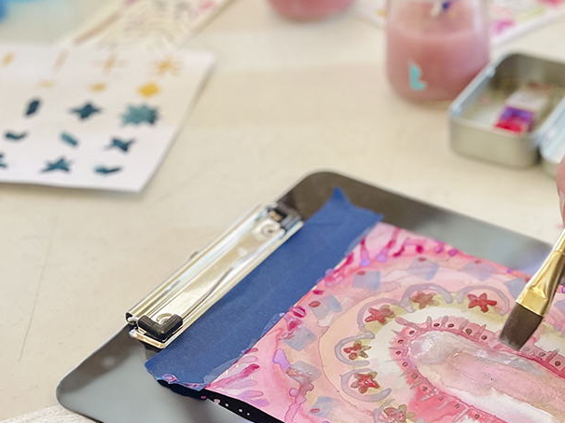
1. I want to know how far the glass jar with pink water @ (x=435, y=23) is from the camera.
28.6 inches.
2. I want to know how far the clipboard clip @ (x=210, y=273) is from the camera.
24.1 inches.
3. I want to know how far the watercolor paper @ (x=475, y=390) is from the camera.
22.1 inches.
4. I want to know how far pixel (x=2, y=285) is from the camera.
25.2 inches.
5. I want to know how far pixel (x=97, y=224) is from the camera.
26.5 inches.
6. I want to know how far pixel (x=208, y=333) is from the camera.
23.2 inches.
